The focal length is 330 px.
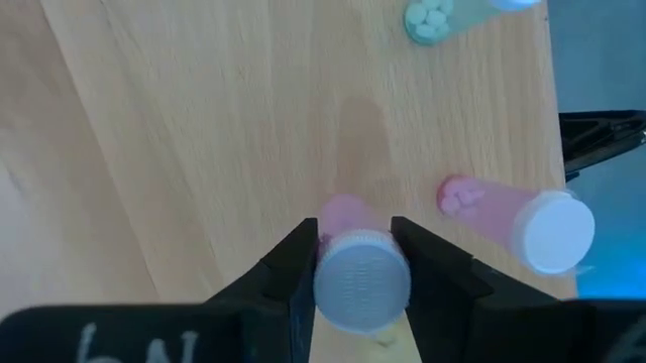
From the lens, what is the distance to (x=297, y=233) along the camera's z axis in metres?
0.093

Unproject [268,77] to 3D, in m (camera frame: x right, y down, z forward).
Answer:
(-0.023, -0.043, 0.139)

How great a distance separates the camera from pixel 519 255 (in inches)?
4.09

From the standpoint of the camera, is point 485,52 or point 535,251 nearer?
point 535,251

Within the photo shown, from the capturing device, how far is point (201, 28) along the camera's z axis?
13.2 centimetres

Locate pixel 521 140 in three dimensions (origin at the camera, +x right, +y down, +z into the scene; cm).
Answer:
(9.6, -1.9, 15.8)

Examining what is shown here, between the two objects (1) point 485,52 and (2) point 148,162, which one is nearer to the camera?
(1) point 485,52

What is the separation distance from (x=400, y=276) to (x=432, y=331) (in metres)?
0.014

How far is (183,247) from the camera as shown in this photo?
0.192 m

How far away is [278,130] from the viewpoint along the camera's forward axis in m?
0.143

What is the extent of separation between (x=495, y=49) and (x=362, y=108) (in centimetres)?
6.8

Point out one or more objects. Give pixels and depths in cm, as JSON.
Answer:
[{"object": "pink medicine bottle", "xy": [360, 282], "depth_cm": 8.2}]

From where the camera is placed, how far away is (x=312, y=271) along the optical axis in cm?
8.7

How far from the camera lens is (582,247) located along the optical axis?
0.103m

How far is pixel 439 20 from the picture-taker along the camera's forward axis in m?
0.132

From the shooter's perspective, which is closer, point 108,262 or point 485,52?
point 485,52

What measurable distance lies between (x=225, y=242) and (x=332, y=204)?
52 millimetres

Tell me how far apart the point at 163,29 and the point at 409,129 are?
11.2 centimetres
